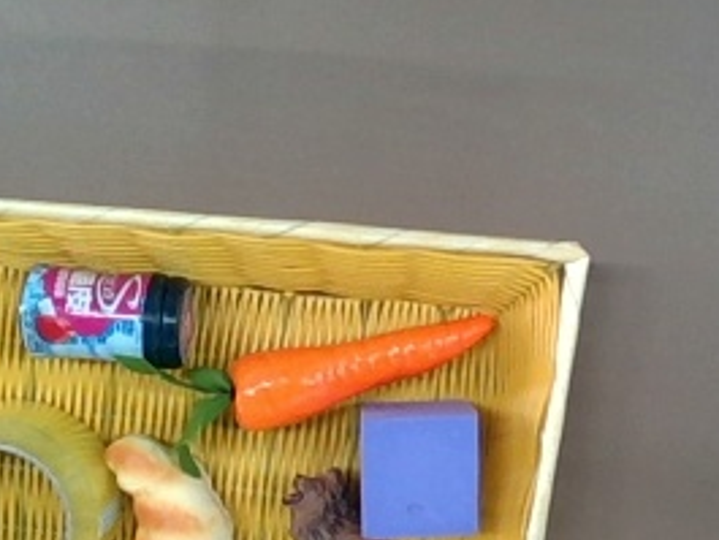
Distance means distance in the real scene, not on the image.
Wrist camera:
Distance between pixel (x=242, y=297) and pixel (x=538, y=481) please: 187 millimetres
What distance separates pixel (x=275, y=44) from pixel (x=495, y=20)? 116 millimetres
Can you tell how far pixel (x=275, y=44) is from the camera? 575 millimetres
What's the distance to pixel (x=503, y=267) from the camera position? 522 millimetres
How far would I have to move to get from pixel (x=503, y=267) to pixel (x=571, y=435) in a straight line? 118 millimetres
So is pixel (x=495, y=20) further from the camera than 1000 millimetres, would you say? No
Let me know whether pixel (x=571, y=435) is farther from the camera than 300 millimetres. Yes
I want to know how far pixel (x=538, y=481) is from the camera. 517 millimetres
